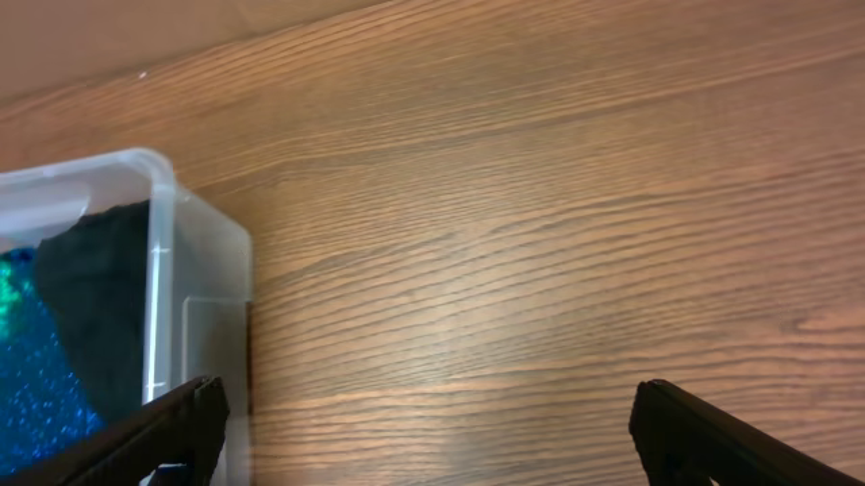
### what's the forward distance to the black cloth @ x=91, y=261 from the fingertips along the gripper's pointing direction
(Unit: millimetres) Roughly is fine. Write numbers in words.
two hundred six millimetres

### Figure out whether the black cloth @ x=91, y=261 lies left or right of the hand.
left

